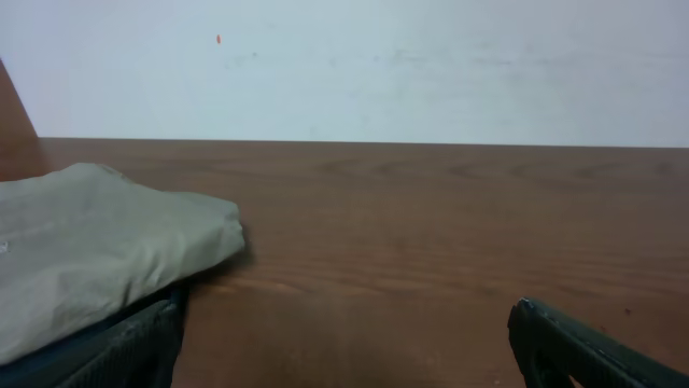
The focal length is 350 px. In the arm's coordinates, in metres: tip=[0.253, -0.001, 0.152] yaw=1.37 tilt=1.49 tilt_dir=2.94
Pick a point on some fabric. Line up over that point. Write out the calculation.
Fabric: pixel (106, 237)
Going straight down, the gripper lands: below the picture
Gap right in the picture ≈ -0.183 m
Gap up in the picture ≈ 0.147 m
Picture right, in the arm's axes = (cos(yaw), sin(yaw)) = (cos(1.37), sin(1.37)) = (0.199, 0.980)
Picture up, in the arm's axes = (-sin(yaw), cos(yaw)) = (-0.980, 0.199)
Move = gap right * picture right + gap up * picture up = -0.183 * (0.199, 0.980) + 0.147 * (-0.980, 0.199) = (-0.180, -0.150) m
Goal = tip + move = (0.253, -0.001) + (-0.180, -0.150) = (0.073, -0.151) m
Length of the move = sqrt((-0.180)^2 + (-0.150)^2) = 0.234 m
Lined up before moving (within 0.02 m)? 0.234 >= 0.02, so no
